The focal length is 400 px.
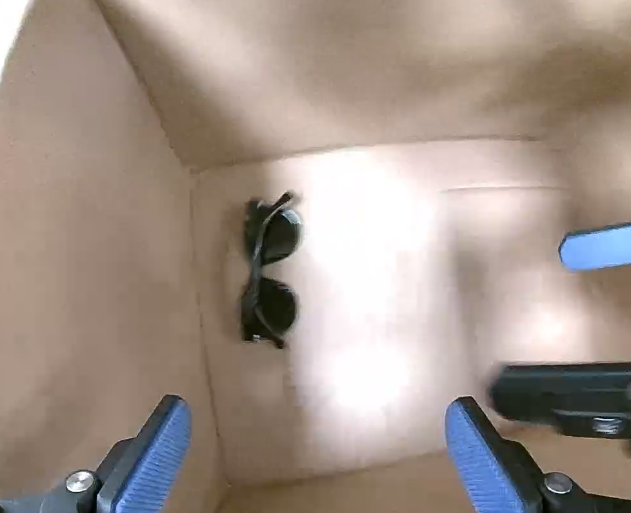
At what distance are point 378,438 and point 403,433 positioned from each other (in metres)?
0.024

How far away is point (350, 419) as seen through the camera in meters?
0.331

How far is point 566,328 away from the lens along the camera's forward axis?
348 millimetres

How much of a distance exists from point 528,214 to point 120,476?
1.330 feet

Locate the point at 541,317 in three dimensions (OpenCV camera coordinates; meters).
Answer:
(0.227, 0.058, 0.349)

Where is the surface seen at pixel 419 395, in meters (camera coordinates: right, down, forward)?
(0.094, 0.125, 0.336)

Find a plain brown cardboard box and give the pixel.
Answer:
(337, 62)

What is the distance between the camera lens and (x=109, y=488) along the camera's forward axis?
0.069 m

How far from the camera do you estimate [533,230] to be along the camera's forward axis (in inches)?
14.31

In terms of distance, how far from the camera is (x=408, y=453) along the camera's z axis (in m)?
0.327

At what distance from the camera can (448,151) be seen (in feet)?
1.228

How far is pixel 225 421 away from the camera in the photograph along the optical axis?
1.078ft

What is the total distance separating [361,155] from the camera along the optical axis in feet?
1.223
